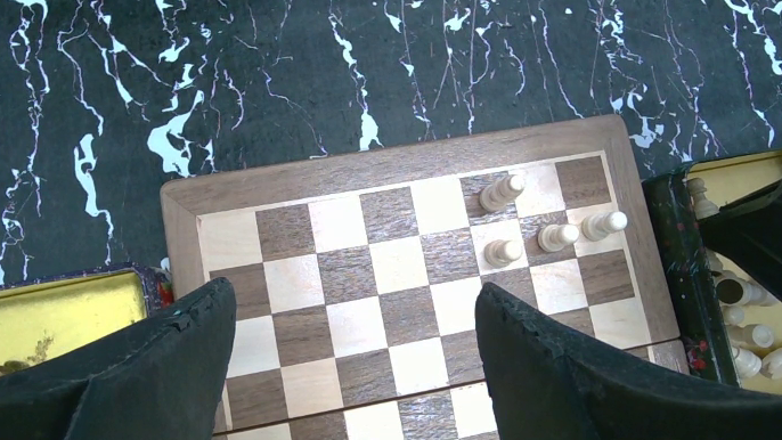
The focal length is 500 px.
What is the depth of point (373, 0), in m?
0.333
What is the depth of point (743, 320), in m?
0.315
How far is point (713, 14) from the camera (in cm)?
35.2
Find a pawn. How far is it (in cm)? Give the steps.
Position in the image: (560, 234)
Edge pixels: (538, 238), (578, 238)
Size in the image = 578 − 538 = 40 px
Real size ≈ 2.4 cm
Distance from the camera = focal length × real size / size in the image = 500 × 2.4 / 40 = 30.0 cm
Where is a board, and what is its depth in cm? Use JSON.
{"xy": [344, 238], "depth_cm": 28.6}
